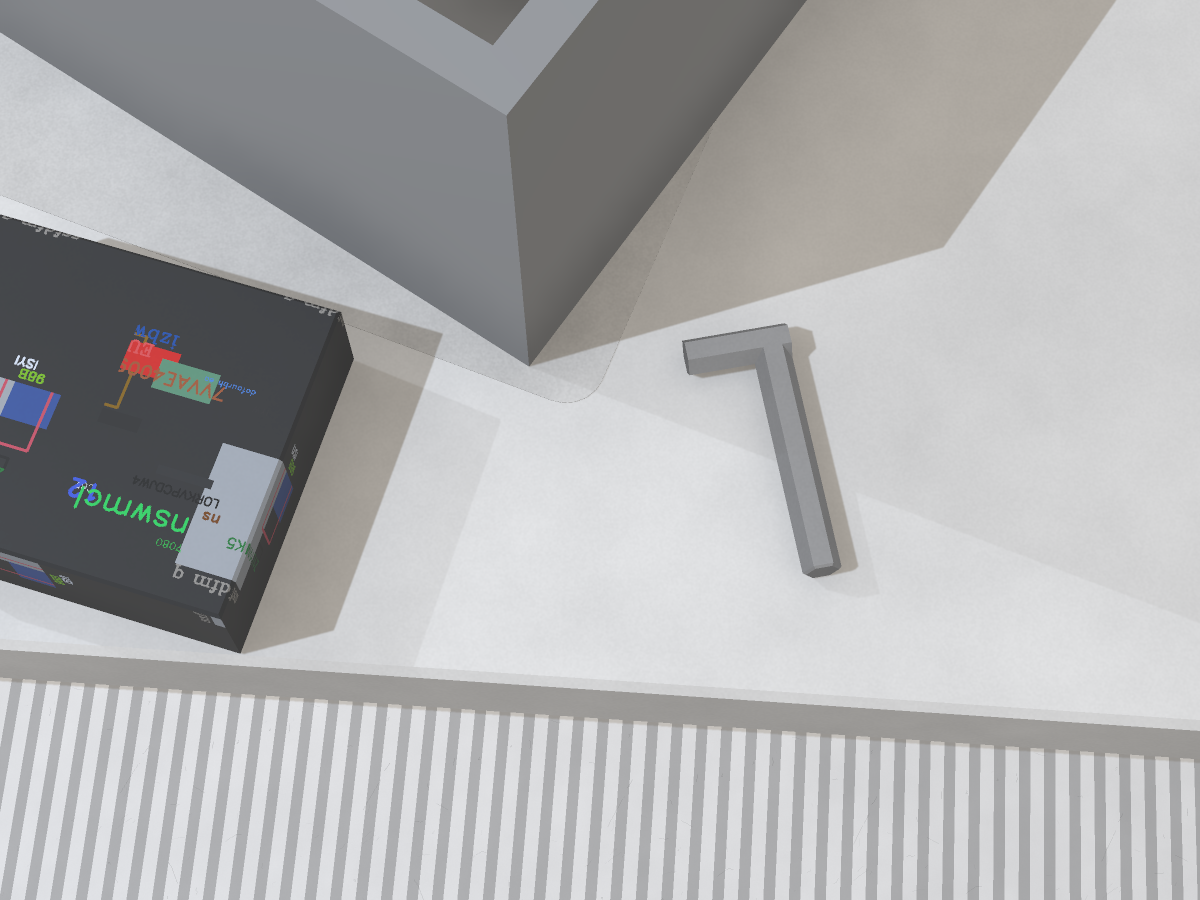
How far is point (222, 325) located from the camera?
19.98 inches

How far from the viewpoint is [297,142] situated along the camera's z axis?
50.3cm

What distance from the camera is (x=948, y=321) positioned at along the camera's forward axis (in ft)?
1.765

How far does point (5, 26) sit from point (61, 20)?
0.037 m

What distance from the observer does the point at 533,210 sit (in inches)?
18.47

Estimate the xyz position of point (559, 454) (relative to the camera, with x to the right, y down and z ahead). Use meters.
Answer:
(-0.010, 0.001, 0.526)

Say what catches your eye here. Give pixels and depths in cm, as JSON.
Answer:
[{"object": "hex key", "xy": [783, 431], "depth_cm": 51.9}]

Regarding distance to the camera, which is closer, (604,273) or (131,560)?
(131,560)

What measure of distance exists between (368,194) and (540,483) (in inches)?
3.10

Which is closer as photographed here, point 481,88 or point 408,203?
point 481,88

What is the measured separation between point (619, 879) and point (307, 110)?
101.4 centimetres

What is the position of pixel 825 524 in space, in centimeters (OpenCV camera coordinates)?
(5.2, 1.7, 51.1)

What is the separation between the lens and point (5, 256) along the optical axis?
1.687ft

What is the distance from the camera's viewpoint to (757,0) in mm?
530

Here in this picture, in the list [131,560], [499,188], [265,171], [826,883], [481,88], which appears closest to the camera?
[481,88]

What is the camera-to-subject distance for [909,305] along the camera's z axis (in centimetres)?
53.9

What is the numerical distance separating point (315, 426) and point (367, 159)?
0.221 feet

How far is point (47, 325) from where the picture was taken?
0.508 m
